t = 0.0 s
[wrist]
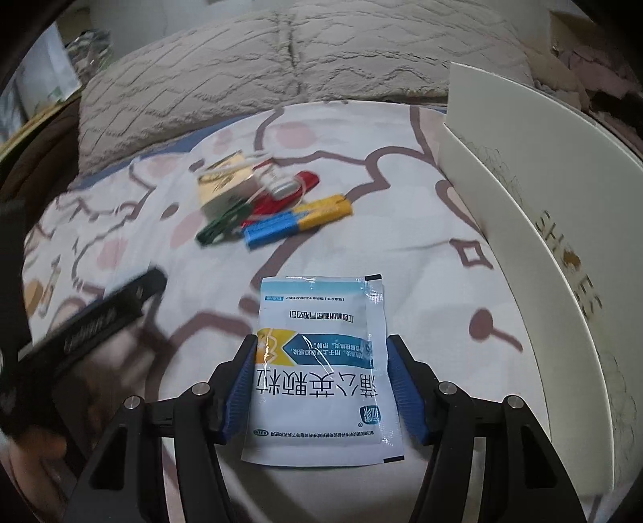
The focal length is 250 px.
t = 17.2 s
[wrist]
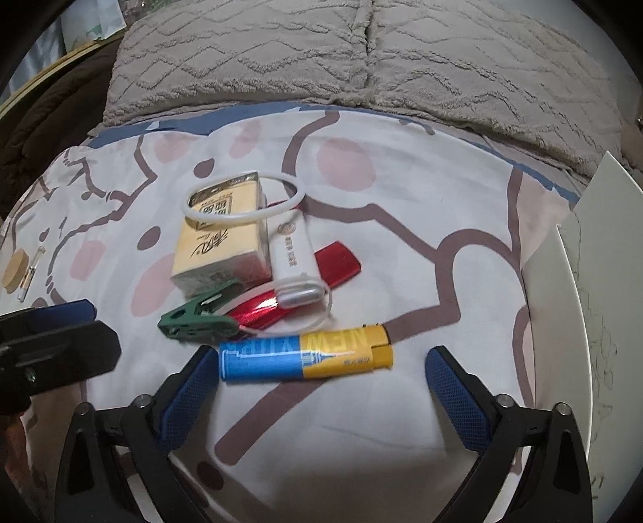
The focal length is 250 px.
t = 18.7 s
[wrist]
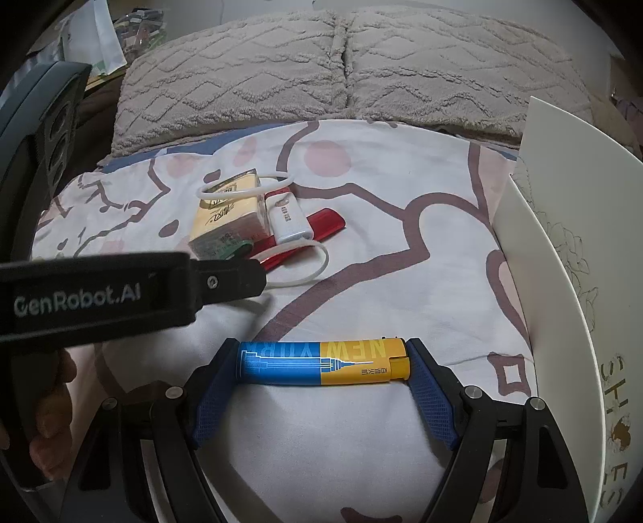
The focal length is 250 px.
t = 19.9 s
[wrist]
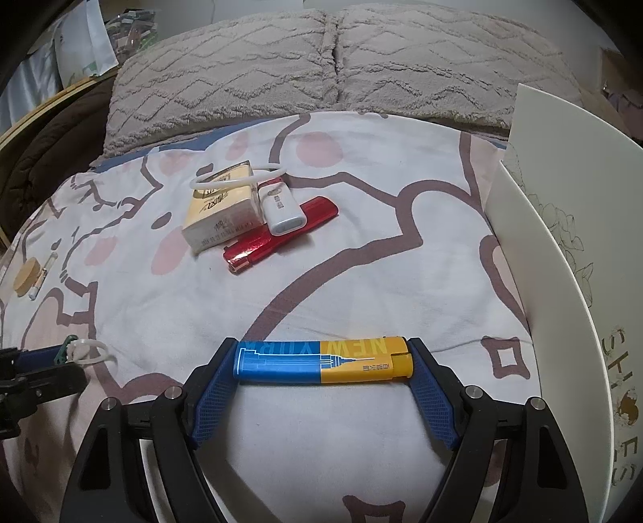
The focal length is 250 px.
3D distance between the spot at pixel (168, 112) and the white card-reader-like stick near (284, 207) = 52 centimeters
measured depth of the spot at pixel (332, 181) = 19 centimeters
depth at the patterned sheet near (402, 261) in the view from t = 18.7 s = 14 centimeters
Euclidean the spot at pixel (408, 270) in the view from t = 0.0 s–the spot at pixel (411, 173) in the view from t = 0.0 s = 11 centimeters
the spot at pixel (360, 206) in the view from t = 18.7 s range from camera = 17 centimeters
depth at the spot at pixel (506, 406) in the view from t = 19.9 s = 6 centimeters
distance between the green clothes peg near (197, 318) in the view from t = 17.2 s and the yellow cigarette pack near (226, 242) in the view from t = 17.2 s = 4 centimeters
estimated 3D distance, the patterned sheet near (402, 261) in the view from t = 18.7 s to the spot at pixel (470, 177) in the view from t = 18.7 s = 13 centimeters
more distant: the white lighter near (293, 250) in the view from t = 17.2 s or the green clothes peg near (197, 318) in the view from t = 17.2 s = The white lighter
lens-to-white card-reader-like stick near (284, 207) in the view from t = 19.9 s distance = 15 centimeters
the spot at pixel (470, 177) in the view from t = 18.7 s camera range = 19 centimeters
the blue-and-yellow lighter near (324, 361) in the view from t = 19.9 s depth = 10 centimeters
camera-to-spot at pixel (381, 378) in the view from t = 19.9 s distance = 10 centimeters
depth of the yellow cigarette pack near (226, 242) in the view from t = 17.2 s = 12 centimeters
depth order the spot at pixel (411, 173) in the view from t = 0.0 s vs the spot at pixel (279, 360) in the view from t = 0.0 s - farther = The spot at pixel (411, 173) in the view from t = 0.0 s
